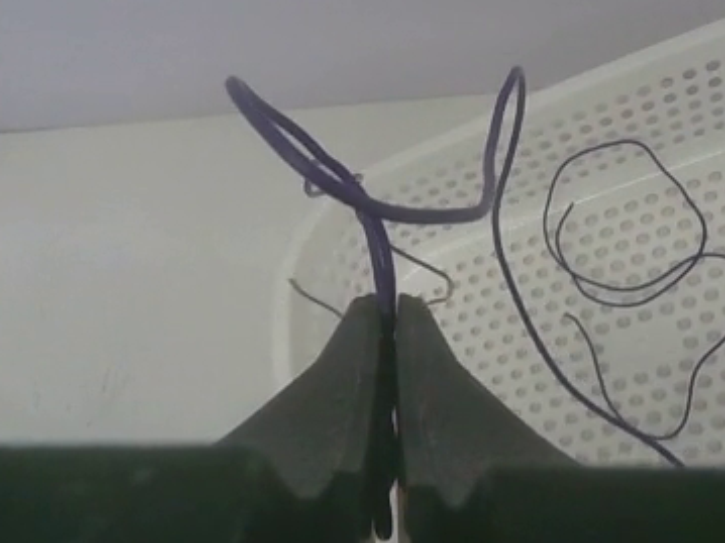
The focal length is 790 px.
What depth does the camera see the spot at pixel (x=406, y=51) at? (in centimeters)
50.3 centimeters
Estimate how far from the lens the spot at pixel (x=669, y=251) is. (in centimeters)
43.3 centimeters
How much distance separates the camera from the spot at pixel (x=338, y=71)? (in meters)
0.544 meters
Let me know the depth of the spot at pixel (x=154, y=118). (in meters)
0.683 meters
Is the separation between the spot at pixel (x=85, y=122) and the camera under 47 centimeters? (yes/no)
No
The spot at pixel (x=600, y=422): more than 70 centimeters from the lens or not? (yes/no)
No
